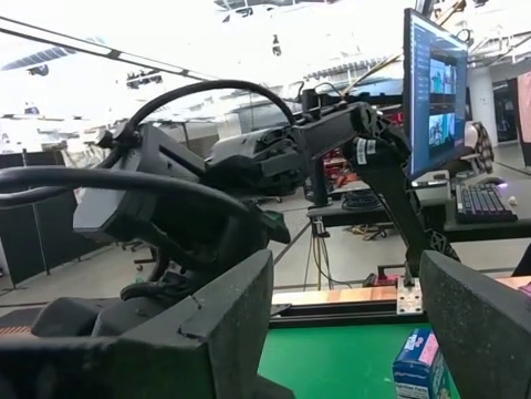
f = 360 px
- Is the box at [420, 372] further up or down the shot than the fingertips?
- In the shot, the box at [420, 372] appears further down.
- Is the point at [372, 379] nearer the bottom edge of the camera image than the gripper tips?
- Yes.
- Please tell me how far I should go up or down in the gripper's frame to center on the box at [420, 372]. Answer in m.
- The up/down move of the end effector in its own frame that lines it up with the box at [420, 372] is 0.238 metres down.
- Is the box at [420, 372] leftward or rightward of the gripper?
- Measured against the claw, the box at [420, 372] lies right.
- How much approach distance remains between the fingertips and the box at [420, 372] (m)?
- To be level with the box at [420, 372], the gripper must still advance 0.193 metres.
